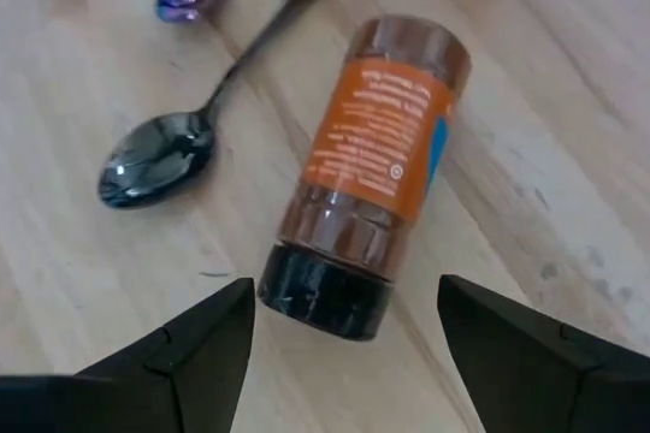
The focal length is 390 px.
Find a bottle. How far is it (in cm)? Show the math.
Position in the image: (354, 209)
Endpoints: (312, 152), (425, 193)
Size in the image = √((425 - 312)² + (193 - 152)²) = 120 px
True size ≈ 3.9 cm
Depth = focal length × true size / size in the image = 390 × 3.9 / 120 = 12.7 cm
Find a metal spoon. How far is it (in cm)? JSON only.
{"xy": [161, 155], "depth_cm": 15.5}
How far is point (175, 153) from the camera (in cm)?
15.7
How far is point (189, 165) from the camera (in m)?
0.16
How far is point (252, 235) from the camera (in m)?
0.17
